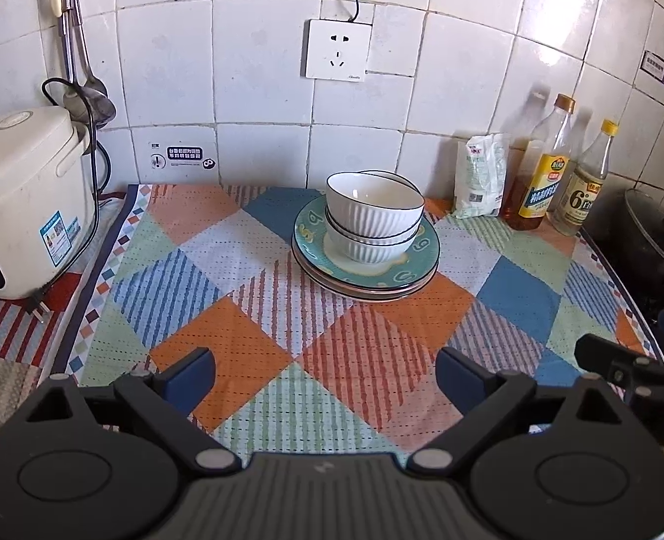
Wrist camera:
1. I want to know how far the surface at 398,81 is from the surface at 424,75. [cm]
approximately 4.1 cm
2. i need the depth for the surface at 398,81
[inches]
approximately 19.9 in
